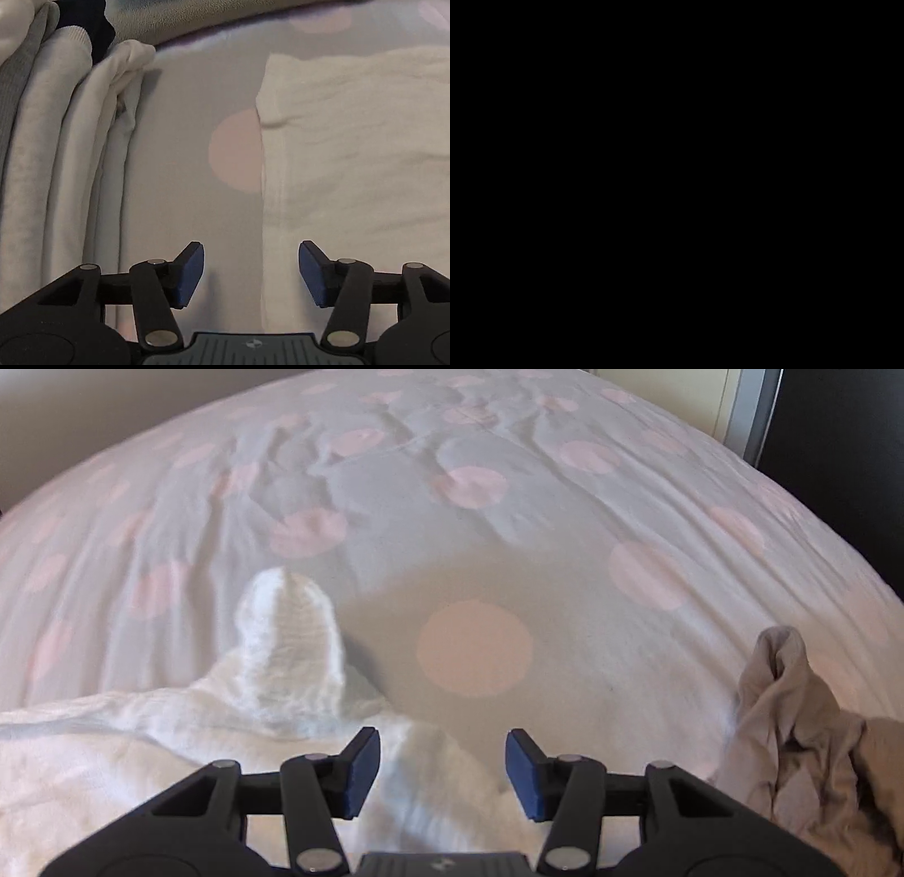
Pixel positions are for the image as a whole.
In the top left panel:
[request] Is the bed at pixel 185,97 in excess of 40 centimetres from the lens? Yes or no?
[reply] No
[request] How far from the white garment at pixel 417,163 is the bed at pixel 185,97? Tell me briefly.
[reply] My estimate is 20.6 centimetres.
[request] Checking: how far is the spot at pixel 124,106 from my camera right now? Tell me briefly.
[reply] Its depth is about 26.8 centimetres.
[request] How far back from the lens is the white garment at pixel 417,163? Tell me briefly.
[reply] Somewhere near 19.0 centimetres.
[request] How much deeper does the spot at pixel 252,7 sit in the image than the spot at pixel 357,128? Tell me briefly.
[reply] by 6.9 centimetres
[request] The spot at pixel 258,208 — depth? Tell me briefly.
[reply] Roughly 21.1 centimetres from the viewpoint.
